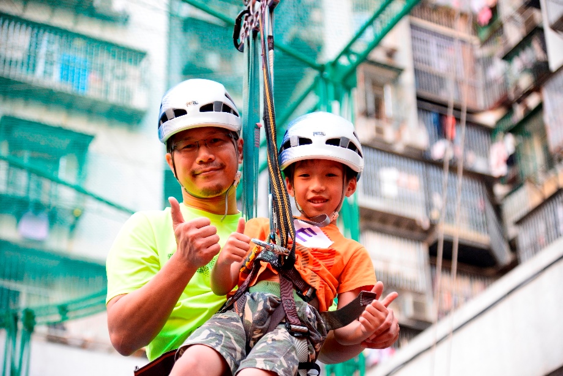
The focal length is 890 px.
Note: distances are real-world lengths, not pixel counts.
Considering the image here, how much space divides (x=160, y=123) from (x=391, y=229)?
58.0 feet

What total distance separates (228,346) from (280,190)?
0.57 meters

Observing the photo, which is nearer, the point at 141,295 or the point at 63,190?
the point at 141,295

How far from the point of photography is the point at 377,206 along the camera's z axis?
20406 millimetres

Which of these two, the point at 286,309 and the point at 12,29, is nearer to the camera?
the point at 286,309

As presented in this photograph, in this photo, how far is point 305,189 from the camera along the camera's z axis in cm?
341

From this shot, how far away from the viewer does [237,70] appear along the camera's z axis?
670 centimetres

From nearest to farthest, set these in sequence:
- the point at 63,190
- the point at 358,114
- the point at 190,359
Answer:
the point at 190,359 → the point at 63,190 → the point at 358,114

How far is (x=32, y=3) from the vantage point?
6516 millimetres

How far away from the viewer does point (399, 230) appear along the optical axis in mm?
21172

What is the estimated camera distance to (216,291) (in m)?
3.12

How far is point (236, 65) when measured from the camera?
21.9ft

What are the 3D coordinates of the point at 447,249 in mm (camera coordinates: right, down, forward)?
(4326, 1601, 23250)

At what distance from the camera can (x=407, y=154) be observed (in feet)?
70.0

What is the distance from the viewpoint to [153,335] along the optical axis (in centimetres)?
304

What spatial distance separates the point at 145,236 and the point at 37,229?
478 cm

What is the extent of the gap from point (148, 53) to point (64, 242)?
77.2 inches

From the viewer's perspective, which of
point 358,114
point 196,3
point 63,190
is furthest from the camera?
point 358,114

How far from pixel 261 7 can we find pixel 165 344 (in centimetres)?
131

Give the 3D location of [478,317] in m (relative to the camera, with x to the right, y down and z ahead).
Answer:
(1.81, 1.19, 8.19)

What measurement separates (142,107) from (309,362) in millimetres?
4319

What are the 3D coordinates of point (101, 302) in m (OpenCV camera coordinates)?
(-1.73, 1.11, 8.61)
